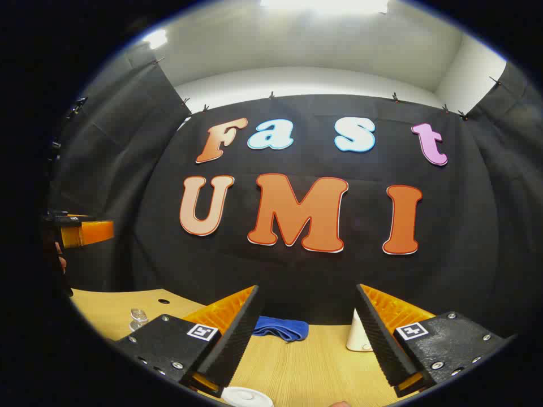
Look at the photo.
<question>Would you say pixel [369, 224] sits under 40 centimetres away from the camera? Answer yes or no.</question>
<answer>No.</answer>
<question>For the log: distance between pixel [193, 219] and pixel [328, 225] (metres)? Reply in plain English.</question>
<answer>The 3D distance between pixel [193, 219] and pixel [328, 225] comes to 0.568 metres.</answer>
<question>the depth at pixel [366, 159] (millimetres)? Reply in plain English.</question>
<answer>The distance between the lens and pixel [366, 159] is 615 millimetres.</answer>
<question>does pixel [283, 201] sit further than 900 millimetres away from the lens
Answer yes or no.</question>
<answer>No.</answer>
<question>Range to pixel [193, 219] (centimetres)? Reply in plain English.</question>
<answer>Looking through the camera, pixel [193, 219] is about 74.7 centimetres away.</answer>
